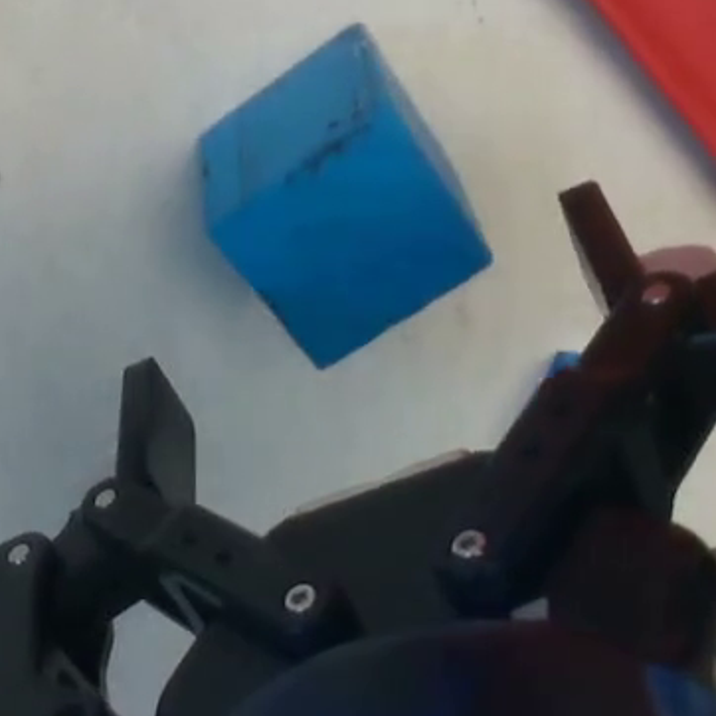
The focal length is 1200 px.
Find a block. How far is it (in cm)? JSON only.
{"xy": [345, 190], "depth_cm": 26.5}
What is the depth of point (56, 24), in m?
0.291
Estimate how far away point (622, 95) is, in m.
0.304
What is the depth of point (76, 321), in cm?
34.2
